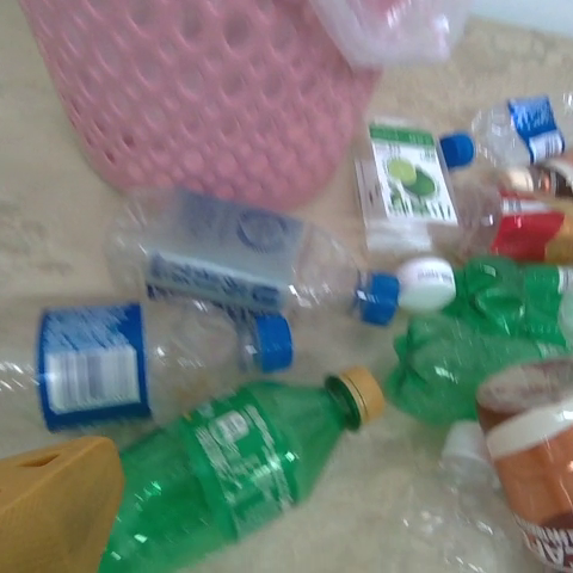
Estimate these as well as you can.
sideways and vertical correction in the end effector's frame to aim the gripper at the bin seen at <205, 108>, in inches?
left by 3, up by 2
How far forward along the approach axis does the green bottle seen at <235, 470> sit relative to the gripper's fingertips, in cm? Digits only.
6
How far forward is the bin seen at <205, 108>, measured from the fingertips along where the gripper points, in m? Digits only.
0.17
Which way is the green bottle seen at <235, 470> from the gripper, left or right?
left
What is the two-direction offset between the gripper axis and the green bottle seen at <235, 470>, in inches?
left by 2, down by 3
